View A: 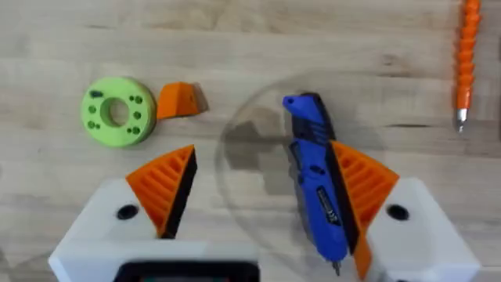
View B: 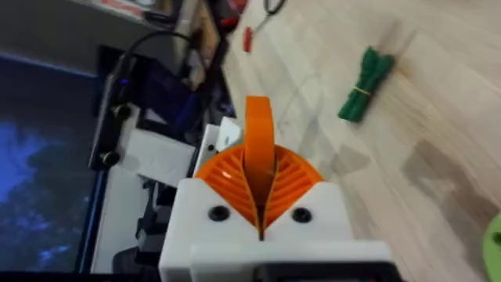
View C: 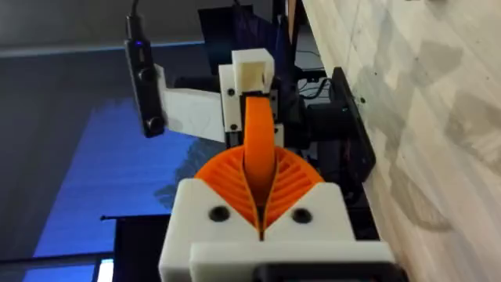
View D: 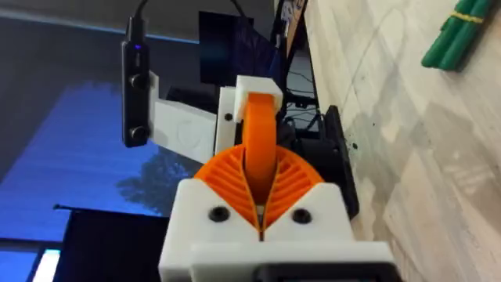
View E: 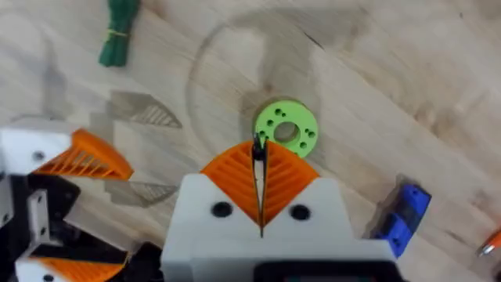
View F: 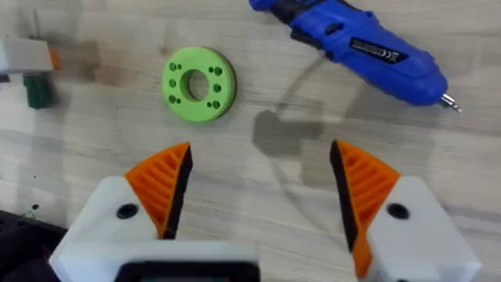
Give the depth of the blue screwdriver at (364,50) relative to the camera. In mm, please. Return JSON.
{"result_mm": 256}
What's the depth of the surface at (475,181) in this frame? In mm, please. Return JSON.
{"result_mm": 297}
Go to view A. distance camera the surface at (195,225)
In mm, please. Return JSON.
{"result_mm": 383}
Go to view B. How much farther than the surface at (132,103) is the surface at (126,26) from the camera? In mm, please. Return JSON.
{"result_mm": 2424}
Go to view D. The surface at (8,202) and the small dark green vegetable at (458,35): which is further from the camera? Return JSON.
{"result": "surface at (8,202)"}
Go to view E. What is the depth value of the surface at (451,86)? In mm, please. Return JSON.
{"result_mm": 401}
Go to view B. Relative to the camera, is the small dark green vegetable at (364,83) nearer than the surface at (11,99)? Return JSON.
{"result": true}
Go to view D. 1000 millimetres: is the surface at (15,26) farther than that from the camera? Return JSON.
{"result": true}
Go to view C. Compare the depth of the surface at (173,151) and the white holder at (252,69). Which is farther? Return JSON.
{"result": "surface at (173,151)"}
